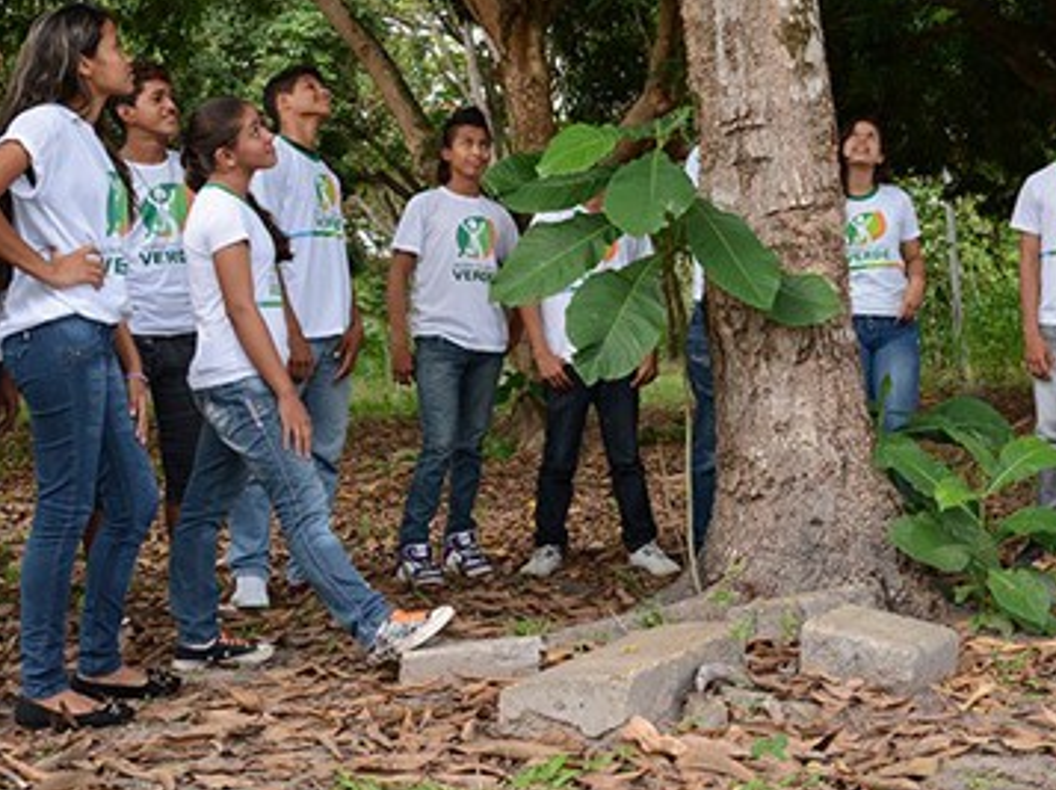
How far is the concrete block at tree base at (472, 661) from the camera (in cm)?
467.6
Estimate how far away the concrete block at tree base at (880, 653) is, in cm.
457.8
